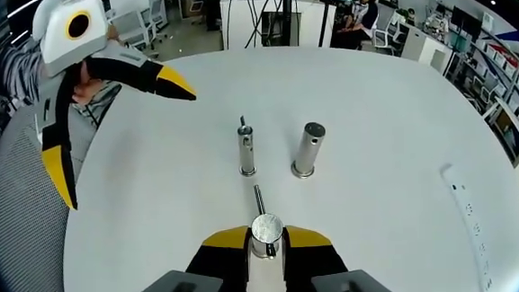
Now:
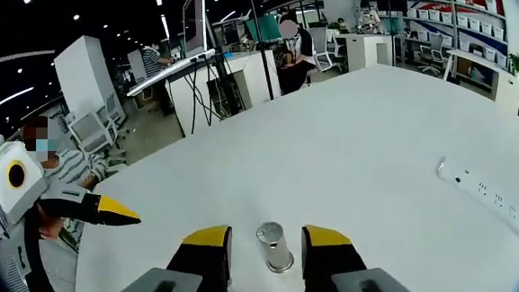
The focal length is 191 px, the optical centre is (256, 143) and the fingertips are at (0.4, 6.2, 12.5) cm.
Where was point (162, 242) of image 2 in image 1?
[191, 133]
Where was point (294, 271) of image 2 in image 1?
[310, 181]
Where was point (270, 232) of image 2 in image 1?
[315, 129]
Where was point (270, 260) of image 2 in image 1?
[297, 161]
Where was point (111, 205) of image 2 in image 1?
[171, 75]
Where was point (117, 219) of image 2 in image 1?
[172, 91]
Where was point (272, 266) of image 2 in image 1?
[295, 168]
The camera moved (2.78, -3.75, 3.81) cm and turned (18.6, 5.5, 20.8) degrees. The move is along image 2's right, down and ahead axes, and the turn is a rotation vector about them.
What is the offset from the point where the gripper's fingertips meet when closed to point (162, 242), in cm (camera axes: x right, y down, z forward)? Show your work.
Same point in image 1: (191, 133)
Lens distortion: too large to triangulate
Depth by eye ~ 20.2 cm
Right of the camera ~ -12.2 cm
Down from the camera ~ 12.8 cm
Offset = (right, down, depth) - fingertips = (-12.2, 12.8, 20.2) - (0.4, 6.2, 12.5) = (-12.6, 6.6, 7.7) cm
Between the fingers? no
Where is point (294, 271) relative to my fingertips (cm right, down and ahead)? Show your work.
Same point in image 1: (310, 181)
Lens distortion: too large to triangulate
Depth by eye ~ 14.7 cm
Right of the camera ~ 3.6 cm
Down from the camera ~ 12.0 cm
Offset = (right, down, depth) - fingertips = (3.6, 12.0, 14.7) - (0.4, 6.2, 12.5) = (3.2, 5.8, 2.2) cm
Between the fingers? no
